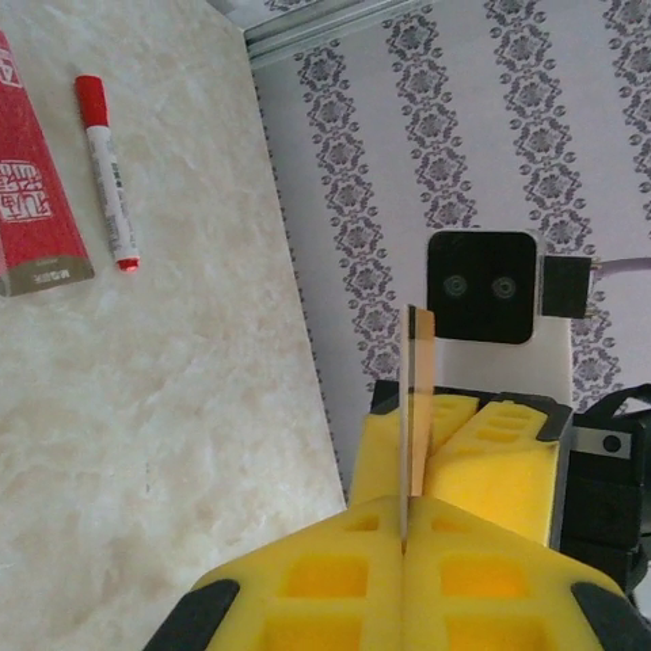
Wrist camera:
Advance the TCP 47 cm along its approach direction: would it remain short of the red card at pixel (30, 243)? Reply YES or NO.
NO
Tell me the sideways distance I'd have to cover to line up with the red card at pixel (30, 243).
8.9 in left
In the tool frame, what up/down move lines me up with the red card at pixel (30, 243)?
0.8 in down
